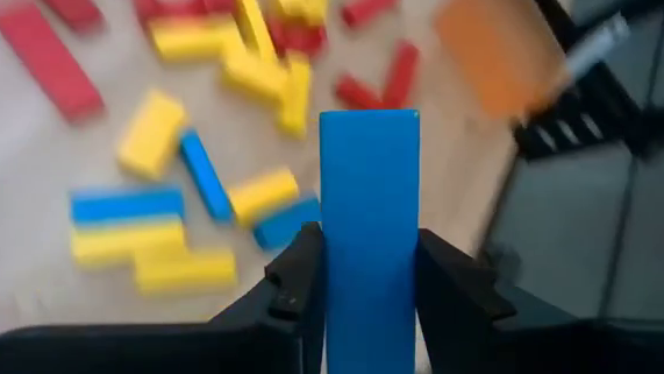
[INFO] pixel 288,184 distance to camera: 335mm.
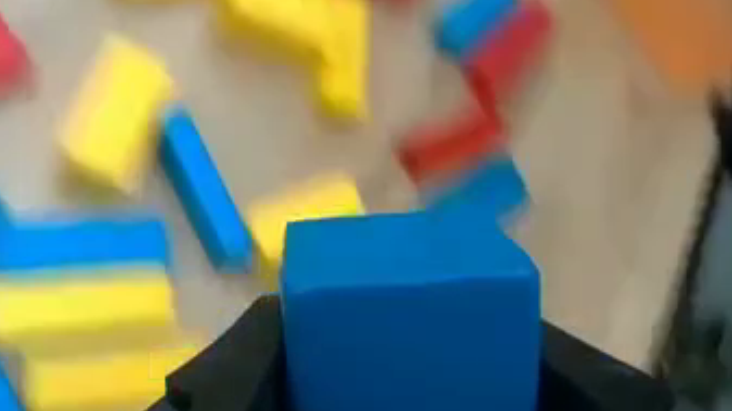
[INFO] pixel 329,190 distance to camera: 355mm.
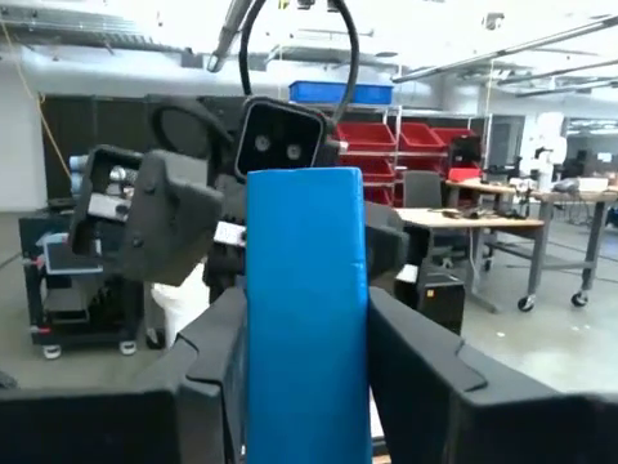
[INFO] pixel 428,25 distance to camera: 4704mm.
